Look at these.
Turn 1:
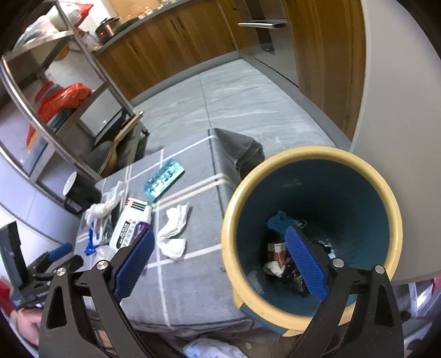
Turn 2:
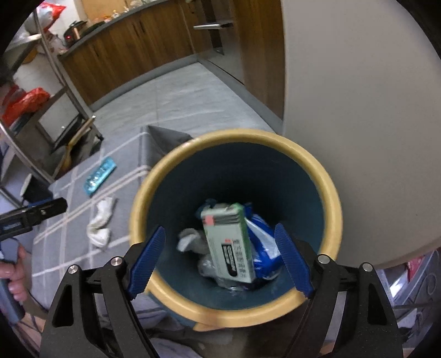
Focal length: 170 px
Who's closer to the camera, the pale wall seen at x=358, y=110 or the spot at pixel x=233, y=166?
The pale wall seen at x=358, y=110.
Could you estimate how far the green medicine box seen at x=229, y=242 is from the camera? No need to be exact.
About 10 in.
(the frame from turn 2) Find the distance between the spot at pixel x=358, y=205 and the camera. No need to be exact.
About 7 in.
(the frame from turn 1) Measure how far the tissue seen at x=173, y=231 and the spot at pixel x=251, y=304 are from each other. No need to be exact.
About 7 in.
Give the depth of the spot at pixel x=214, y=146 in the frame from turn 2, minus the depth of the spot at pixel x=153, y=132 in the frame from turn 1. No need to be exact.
-29 in.
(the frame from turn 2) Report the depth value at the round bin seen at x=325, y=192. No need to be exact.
About 7 in.
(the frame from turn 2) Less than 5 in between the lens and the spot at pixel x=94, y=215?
No.
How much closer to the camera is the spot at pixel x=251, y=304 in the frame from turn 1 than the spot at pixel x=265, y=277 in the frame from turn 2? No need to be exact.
4 in.
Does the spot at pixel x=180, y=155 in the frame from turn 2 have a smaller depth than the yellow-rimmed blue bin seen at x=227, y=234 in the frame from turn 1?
No.
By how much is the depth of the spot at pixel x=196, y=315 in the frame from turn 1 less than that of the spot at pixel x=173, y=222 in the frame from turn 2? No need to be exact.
3 in.
